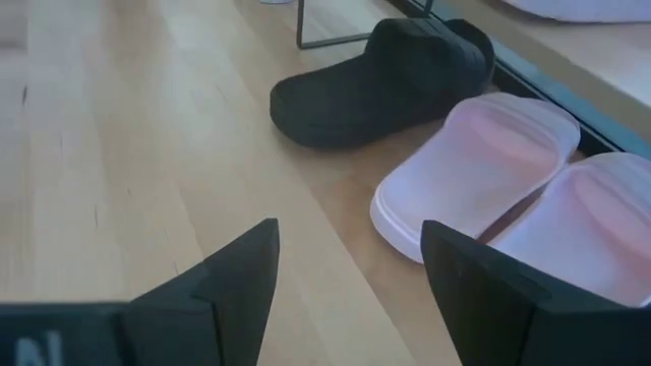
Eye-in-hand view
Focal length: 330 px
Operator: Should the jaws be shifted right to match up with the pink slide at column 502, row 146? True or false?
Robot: True
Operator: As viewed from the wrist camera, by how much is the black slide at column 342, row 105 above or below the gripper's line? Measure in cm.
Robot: Up by 1.4 cm
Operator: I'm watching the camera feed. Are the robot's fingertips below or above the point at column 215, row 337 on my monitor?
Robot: Above
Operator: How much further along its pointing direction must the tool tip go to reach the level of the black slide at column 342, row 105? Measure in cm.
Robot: 22.0 cm
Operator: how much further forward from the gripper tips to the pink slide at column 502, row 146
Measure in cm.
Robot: 19.5 cm
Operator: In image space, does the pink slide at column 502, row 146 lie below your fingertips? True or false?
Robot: False
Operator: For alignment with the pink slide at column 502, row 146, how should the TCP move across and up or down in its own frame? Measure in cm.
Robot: Right by 15.3 cm and down by 2.0 cm
